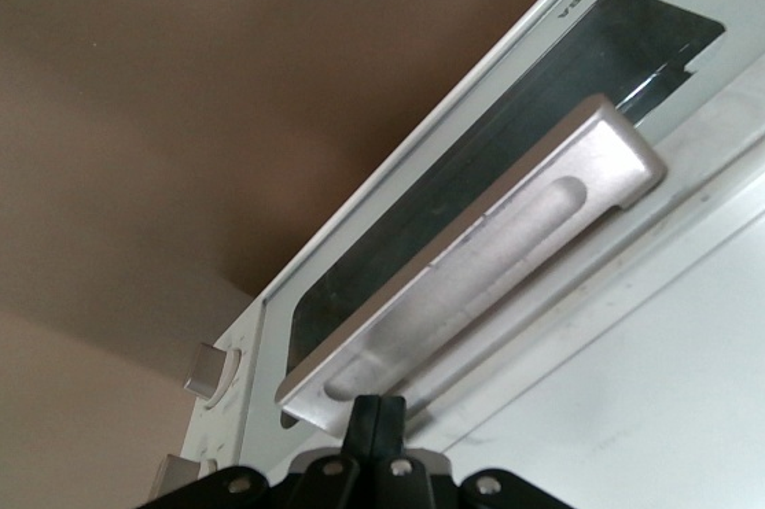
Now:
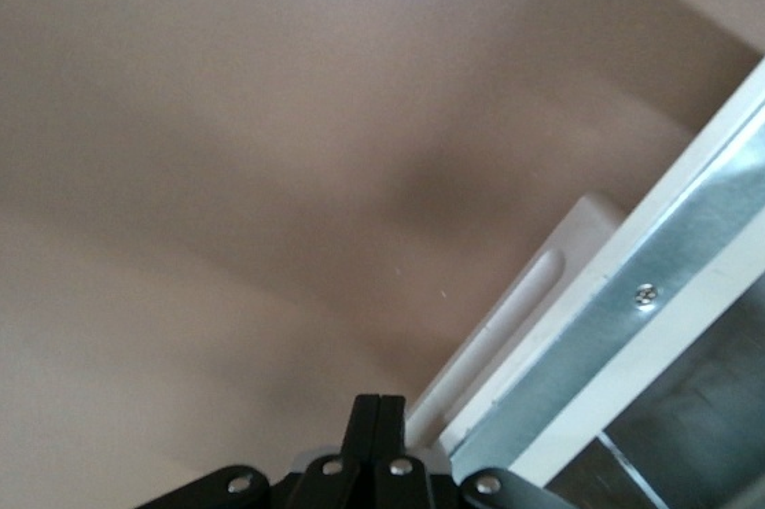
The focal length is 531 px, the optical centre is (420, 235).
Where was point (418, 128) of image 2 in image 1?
out of view
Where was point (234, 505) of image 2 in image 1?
on the gripper
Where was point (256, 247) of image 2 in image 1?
out of view
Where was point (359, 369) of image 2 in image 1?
[95, 7]
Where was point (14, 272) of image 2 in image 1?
out of view
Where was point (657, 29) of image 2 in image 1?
out of view
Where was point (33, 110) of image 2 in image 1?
out of view
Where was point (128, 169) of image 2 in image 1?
out of view
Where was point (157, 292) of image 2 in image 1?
out of view
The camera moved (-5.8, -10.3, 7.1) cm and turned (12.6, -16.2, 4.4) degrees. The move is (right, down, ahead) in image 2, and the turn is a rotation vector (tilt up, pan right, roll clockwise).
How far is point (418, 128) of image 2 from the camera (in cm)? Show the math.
Match in image 1: out of view, so can't triangulate
Depth ≈ 20.1 cm
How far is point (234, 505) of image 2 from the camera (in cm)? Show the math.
Match in image 1: it moves with the camera, so can't triangulate
Depth ≈ 9.6 cm
